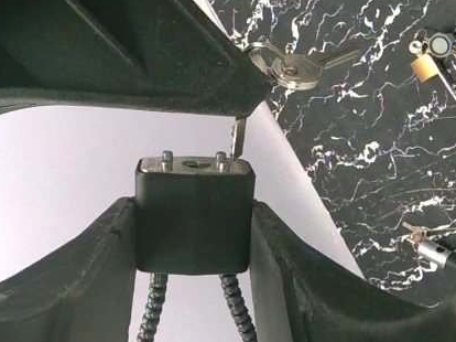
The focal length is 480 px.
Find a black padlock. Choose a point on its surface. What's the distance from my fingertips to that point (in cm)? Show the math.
Where the fingertips would meet: pixel (191, 208), depth ≈ 14.9 cm
Black padlock: pixel (193, 210), depth ≈ 13.2 cm
Forward = object depth − fingertip depth = 13.2 − 14.9 = -1.7 cm
Right of the fingertips ≈ 0.1 cm
Down from the fingertips ≈ -0.1 cm
Distance = √(forward² + right² + down²) = √((-1.7)² + 0.1² + (-0.1)²) = 1.7 cm
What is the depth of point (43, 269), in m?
0.089
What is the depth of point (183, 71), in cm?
13.6
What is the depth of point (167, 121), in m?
0.855
